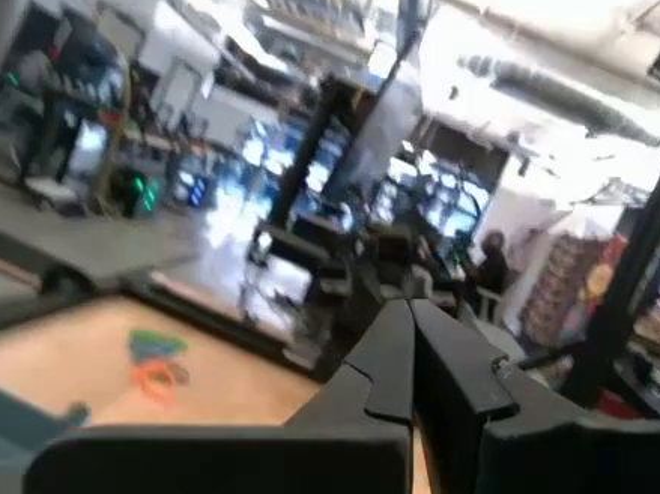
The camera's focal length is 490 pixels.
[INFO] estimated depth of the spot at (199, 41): 519 centimetres
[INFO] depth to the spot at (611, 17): 353 centimetres
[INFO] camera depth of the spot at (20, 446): 39 centimetres
